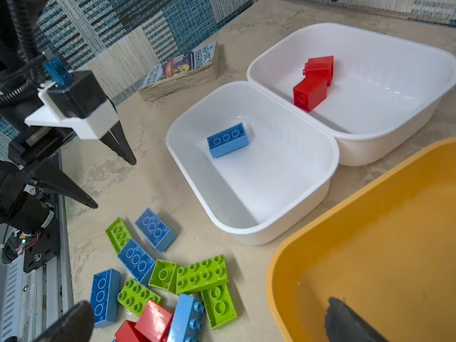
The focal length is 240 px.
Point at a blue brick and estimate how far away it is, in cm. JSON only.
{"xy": [185, 326], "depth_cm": 25.0}
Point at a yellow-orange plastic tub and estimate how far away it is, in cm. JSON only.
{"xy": [431, 251], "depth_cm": 23.0}
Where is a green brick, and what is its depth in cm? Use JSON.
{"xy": [133, 297], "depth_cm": 31.8}
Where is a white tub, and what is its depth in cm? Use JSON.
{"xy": [394, 75], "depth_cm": 33.2}
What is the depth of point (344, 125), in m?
0.344
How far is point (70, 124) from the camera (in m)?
0.205
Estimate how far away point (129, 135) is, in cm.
55.7
